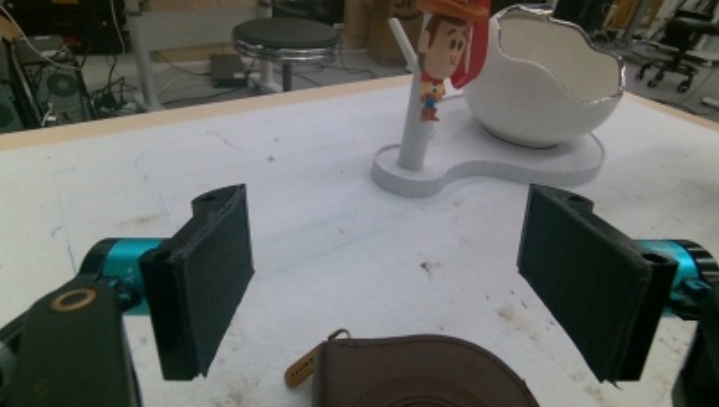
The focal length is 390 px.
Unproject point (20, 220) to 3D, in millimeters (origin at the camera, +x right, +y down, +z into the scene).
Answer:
(-202, 10, 226)

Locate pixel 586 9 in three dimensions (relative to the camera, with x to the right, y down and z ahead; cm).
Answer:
(195.1, -166.7, 337.6)

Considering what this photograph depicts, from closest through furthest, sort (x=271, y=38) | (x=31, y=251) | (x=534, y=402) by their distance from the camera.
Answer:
(x=534, y=402)
(x=31, y=251)
(x=271, y=38)

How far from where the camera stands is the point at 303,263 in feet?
0.737

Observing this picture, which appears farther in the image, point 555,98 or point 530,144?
point 530,144

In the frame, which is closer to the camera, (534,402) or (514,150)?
(534,402)

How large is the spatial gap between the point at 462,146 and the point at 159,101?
175.8 centimetres

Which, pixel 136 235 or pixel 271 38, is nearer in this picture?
pixel 136 235

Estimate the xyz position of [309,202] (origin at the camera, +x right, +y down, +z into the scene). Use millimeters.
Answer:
(-35, -1, 273)

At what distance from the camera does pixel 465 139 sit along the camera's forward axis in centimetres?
35.3

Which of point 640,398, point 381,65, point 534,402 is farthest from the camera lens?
point 381,65

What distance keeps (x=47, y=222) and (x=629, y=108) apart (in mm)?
645

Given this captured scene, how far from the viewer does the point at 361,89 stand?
0.480 meters

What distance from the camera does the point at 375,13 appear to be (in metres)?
2.503

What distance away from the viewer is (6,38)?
1187mm

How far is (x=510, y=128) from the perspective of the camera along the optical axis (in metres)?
0.334

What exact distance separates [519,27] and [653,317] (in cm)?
34.9

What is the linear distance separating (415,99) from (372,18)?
2.542 m

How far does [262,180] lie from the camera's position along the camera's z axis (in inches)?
11.34

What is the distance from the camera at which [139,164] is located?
0.941ft

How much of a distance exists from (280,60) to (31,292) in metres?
0.927

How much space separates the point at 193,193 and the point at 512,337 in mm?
217

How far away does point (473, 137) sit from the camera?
0.359 meters
